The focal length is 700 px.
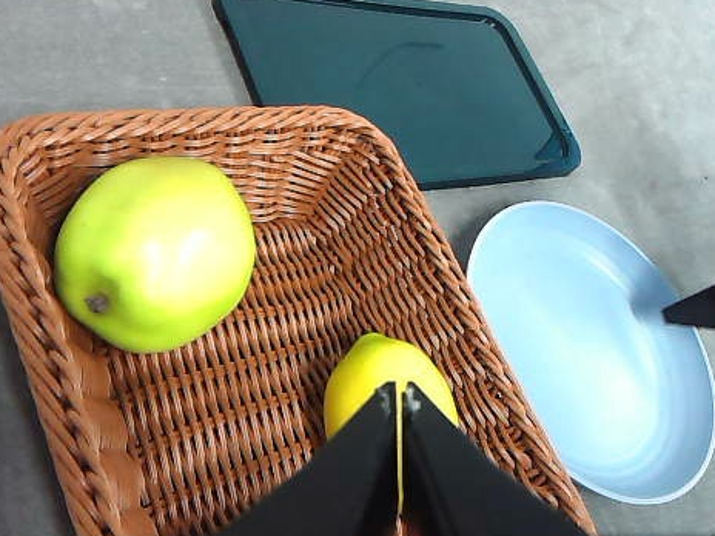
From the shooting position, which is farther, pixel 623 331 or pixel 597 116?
pixel 597 116

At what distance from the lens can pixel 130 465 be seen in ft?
0.892

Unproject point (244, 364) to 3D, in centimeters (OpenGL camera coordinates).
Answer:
(-5.2, -4.5, -32.9)

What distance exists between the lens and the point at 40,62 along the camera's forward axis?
0.374m

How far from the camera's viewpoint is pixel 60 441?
9.11 inches

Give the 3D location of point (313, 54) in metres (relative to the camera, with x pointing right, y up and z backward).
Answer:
(-0.029, 0.143, -0.470)

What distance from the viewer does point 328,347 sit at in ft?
1.170

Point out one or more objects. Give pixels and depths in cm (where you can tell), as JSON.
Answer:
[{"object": "lemon", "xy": [381, 370]}, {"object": "basket", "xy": [250, 402], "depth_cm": 32.1}]

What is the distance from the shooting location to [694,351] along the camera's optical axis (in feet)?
1.577

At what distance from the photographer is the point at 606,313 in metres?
0.486

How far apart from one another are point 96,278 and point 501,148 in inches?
13.43

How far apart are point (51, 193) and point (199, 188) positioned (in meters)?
0.063

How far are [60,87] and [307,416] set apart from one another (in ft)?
0.696

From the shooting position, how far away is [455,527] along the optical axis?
0.080 metres

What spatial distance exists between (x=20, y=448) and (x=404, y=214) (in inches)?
7.84

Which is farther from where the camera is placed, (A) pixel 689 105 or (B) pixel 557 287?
(A) pixel 689 105

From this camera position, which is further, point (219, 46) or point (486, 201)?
point (486, 201)

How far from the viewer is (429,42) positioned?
540 mm
